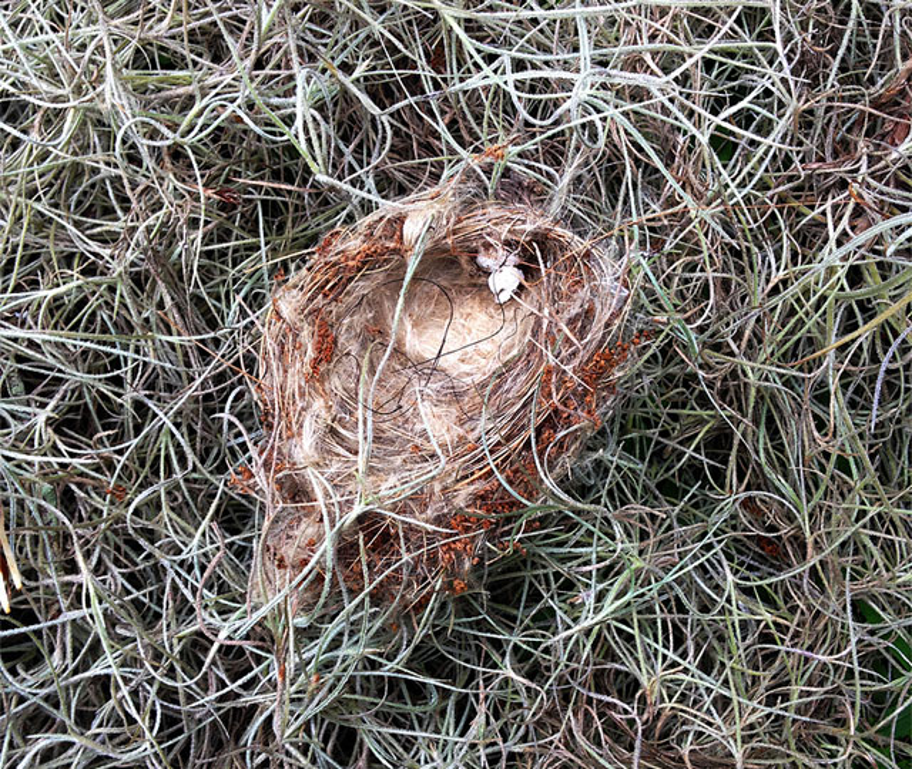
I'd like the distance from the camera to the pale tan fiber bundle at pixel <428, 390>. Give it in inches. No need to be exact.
Roughly 11 in from the viewpoint.

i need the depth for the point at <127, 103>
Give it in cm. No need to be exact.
It's 28 cm away.

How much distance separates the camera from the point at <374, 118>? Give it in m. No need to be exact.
The depth is 0.29 m.

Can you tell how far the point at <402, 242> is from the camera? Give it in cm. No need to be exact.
Depth: 27 cm.

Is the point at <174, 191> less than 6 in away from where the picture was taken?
No.

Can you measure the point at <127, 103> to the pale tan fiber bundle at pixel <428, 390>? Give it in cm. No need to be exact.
roughly 9 cm

